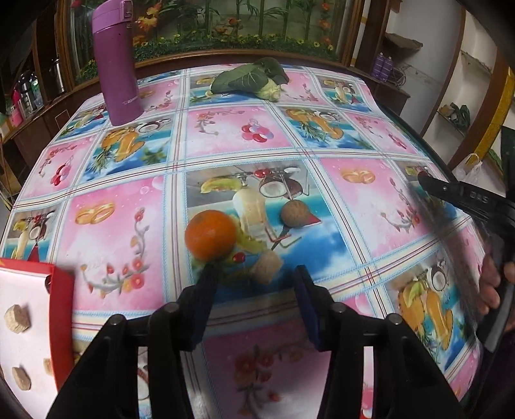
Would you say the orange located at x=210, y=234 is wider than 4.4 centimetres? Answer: no
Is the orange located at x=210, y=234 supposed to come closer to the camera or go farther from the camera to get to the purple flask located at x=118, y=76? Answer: farther
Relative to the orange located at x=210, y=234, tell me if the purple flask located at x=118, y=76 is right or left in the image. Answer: left
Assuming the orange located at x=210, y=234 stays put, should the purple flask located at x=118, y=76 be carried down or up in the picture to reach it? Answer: down
